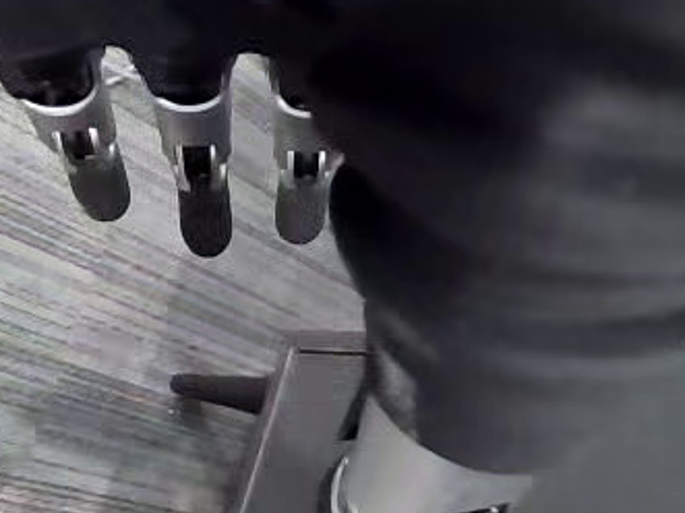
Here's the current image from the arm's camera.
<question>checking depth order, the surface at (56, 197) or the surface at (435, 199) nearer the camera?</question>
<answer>The surface at (435, 199).</answer>
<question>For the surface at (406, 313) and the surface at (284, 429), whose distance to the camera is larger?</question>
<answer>The surface at (284, 429).</answer>
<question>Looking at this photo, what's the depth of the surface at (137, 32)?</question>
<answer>Approximately 8.4 centimetres.</answer>
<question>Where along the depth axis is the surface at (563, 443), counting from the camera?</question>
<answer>Approximately 8.3 centimetres.</answer>
